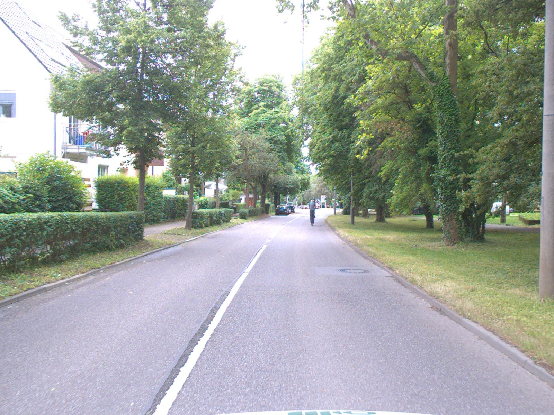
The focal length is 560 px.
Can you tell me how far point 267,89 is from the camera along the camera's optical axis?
228 feet

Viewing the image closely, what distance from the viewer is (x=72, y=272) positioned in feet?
39.3

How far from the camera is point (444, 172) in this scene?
18028 millimetres

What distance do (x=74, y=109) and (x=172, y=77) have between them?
10.5ft

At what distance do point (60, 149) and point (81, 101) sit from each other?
10.3 metres

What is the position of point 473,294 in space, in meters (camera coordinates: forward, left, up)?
(8.63, -3.07, -1.30)

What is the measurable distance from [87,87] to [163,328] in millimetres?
12267

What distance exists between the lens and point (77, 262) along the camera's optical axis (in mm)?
13368

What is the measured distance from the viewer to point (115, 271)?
12.9m

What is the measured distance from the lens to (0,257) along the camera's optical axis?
1046 centimetres

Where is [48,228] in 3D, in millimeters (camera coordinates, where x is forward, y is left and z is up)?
(11777, 4712, -403)

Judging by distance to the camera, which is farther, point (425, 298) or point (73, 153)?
point (73, 153)

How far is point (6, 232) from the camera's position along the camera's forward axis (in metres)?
9.97

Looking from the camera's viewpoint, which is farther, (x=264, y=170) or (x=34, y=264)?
(x=264, y=170)

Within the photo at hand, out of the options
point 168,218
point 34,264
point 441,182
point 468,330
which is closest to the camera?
point 468,330

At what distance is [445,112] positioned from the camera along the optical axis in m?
18.1

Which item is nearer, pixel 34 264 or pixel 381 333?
pixel 381 333

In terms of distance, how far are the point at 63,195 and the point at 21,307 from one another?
13.1m

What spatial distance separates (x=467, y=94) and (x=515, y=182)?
32.5ft

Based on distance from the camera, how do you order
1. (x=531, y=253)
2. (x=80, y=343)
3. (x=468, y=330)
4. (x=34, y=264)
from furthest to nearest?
(x=531, y=253), (x=34, y=264), (x=468, y=330), (x=80, y=343)

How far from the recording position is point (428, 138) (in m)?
21.5

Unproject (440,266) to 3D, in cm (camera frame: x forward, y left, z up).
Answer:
(1324, -391, -134)

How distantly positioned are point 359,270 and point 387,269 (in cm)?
71
